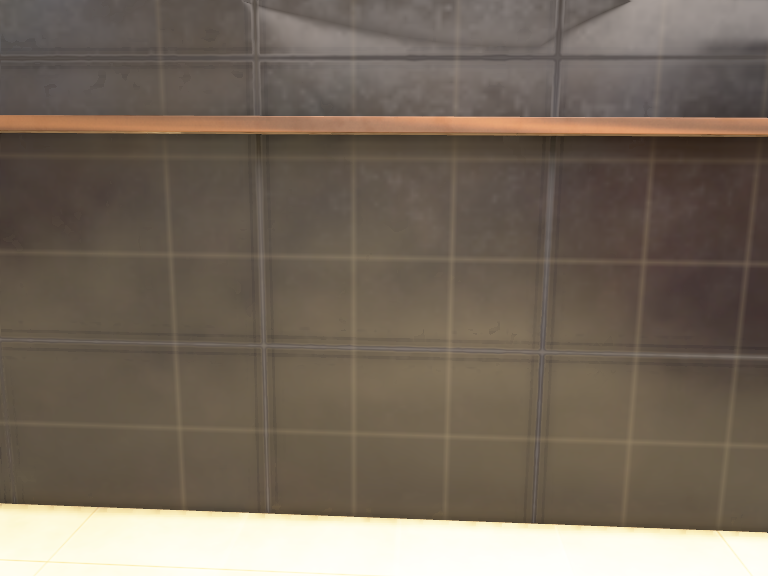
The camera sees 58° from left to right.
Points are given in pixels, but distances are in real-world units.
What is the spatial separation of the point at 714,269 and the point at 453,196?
0.556 meters

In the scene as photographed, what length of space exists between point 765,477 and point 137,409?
4.554 ft

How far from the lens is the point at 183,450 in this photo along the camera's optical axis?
156.0cm

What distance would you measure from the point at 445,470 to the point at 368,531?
214mm

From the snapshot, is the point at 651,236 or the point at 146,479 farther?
the point at 146,479

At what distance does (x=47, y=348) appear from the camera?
1534 mm

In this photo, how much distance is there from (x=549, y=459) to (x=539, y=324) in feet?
1.005

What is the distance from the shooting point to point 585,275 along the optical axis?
56.31 inches

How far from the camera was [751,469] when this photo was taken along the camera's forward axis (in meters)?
1.487

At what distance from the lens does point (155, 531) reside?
1.500 metres

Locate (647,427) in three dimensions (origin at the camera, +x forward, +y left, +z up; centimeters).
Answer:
(148.4, -56.8, -30.1)

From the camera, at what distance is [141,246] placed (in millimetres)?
1476

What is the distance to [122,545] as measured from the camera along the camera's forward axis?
144.6 cm

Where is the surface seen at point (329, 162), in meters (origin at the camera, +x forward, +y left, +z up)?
(1.419, 0.112, 0.259)

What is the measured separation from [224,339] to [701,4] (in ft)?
3.856

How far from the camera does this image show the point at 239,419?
60.54 inches

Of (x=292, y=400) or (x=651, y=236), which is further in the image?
(x=292, y=400)

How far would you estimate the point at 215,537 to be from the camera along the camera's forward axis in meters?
1.479

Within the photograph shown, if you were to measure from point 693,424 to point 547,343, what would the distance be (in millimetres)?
362

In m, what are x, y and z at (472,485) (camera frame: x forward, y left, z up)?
(1.533, -0.197, -0.440)
